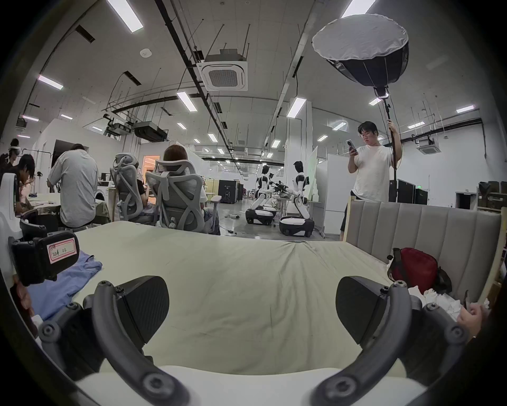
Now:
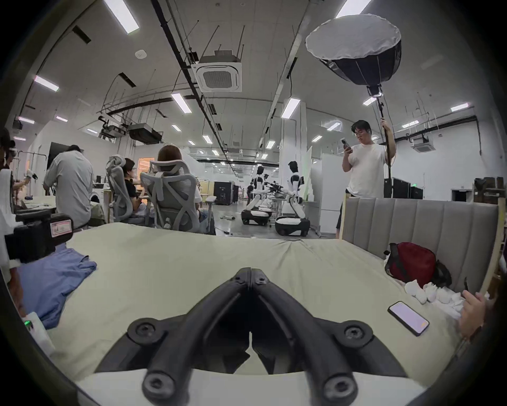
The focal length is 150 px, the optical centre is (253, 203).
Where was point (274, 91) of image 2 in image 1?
[280, 90]
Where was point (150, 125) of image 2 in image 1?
[155, 123]
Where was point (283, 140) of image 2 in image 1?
[289, 139]
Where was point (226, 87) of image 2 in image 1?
[232, 86]
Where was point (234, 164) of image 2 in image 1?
[239, 163]
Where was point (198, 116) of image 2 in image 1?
[203, 115]
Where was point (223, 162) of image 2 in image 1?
[228, 161]
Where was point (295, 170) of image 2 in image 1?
[301, 169]
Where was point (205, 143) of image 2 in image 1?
[211, 141]
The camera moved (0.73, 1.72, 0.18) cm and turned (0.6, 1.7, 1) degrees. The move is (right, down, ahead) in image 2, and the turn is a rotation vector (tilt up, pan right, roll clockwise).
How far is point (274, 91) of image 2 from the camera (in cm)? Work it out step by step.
Match in image 1: (280, 90)
Lens distortion: too large to triangulate
Depth by eye ≈ 482.4 cm
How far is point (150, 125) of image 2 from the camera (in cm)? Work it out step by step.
Match in image 1: (155, 123)
Lens distortion: too large to triangulate
Depth by eye ≈ 573.5 cm
